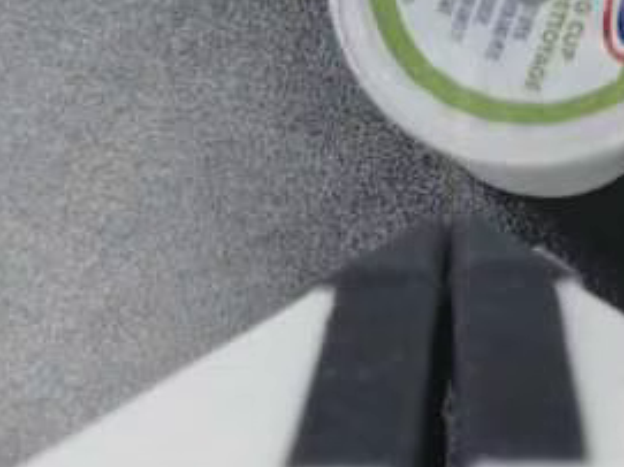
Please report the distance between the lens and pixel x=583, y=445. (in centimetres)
7.3 cm.
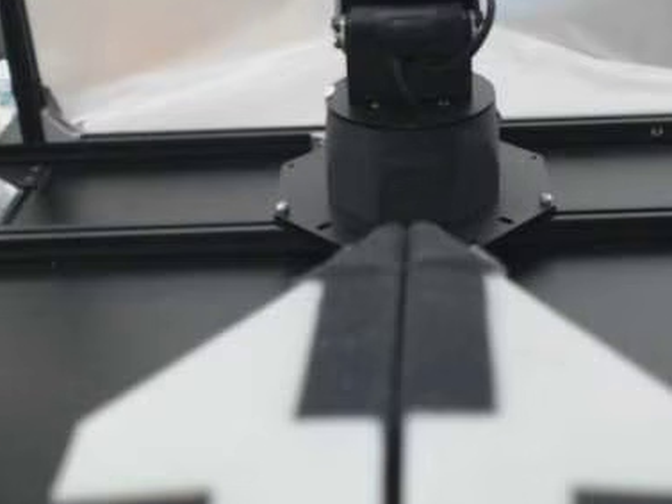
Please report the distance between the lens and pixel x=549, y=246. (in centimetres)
79.8 cm.
